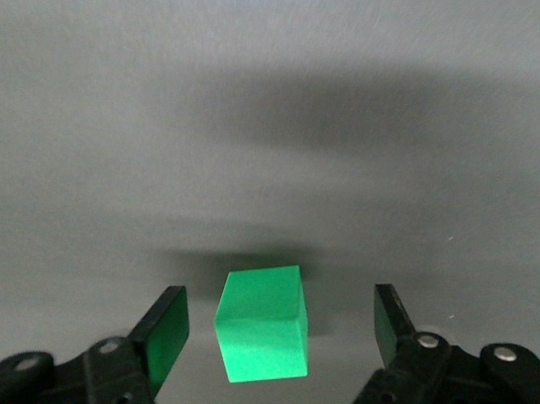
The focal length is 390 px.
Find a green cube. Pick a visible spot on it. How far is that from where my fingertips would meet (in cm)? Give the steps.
Where the fingertips would meet: at (282, 315), depth ≈ 16.4 cm
Green cube: at (264, 324), depth ≈ 15.0 cm
Forward = object depth - fingertip depth = 15.0 - 16.4 = -1.4 cm
Right of the fingertips ≈ -0.6 cm
Down from the fingertips ≈ -0.2 cm
Total distance = √(forward² + right² + down²) = √((-1.4)² + (-0.6)² + (-0.2)²) = 1.5 cm
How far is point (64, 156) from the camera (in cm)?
16.2
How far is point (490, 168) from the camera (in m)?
0.16
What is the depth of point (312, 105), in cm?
15.4
